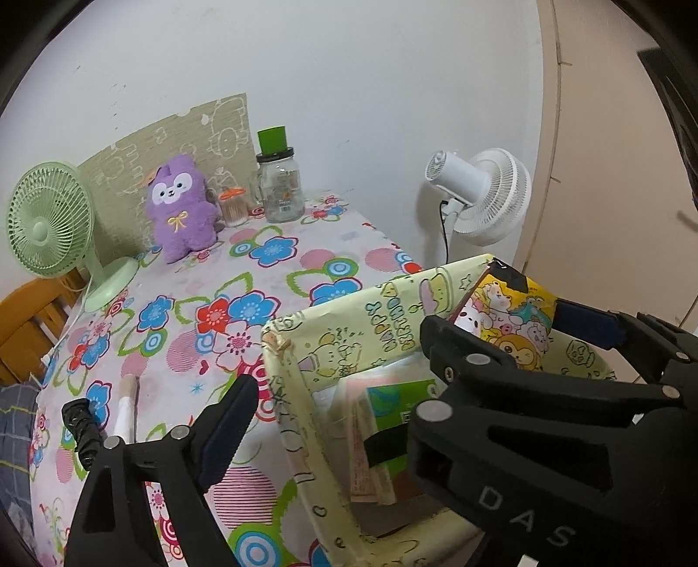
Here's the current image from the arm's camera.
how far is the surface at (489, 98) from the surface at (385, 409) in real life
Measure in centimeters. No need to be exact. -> 97
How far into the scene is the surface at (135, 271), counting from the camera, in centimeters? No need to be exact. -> 44
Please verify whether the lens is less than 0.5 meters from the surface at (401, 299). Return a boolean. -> true
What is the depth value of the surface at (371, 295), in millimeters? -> 182
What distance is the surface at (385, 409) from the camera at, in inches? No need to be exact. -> 6
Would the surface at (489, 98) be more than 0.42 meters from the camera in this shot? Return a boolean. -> true
